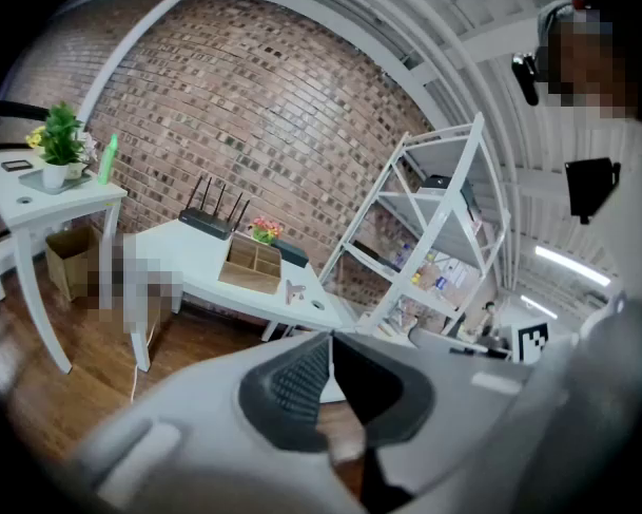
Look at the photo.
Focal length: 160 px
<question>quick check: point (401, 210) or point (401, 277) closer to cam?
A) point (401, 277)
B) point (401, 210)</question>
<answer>A</answer>
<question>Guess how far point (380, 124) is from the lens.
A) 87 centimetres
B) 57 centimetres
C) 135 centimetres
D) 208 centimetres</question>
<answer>A</answer>
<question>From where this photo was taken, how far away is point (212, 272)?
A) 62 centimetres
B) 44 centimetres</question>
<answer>B</answer>
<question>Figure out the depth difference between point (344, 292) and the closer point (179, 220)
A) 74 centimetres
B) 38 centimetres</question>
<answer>A</answer>
